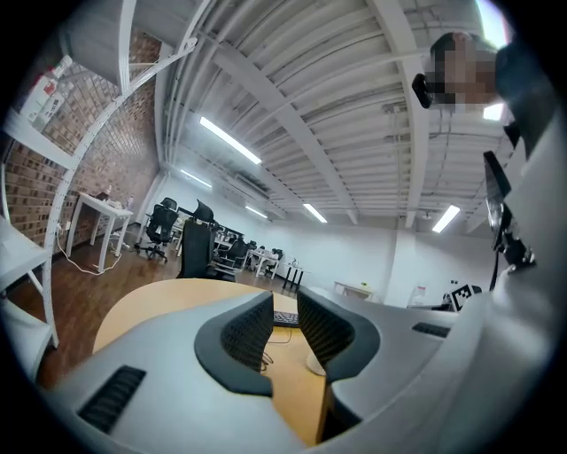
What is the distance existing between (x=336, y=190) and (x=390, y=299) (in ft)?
10.346

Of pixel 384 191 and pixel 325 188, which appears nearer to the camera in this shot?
pixel 384 191

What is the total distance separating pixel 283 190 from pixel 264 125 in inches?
75.42

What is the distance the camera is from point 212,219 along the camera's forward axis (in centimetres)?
133.8

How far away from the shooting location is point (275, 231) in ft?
17.787

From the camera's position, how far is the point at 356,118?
1395 mm

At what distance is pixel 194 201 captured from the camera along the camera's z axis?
4.054 metres

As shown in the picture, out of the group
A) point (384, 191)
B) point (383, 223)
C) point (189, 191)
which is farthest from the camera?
point (189, 191)

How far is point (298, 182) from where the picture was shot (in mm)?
3413

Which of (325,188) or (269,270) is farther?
(269,270)

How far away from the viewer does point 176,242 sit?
3.410 meters

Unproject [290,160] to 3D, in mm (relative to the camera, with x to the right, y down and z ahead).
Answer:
(113, -1388, 2683)

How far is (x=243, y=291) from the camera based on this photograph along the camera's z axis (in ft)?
2.313

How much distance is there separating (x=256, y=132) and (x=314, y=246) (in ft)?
12.493

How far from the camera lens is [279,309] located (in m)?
0.607

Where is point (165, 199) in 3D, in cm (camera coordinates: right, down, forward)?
(-225.6, -49.2, 200.8)

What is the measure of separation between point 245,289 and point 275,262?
4011 mm
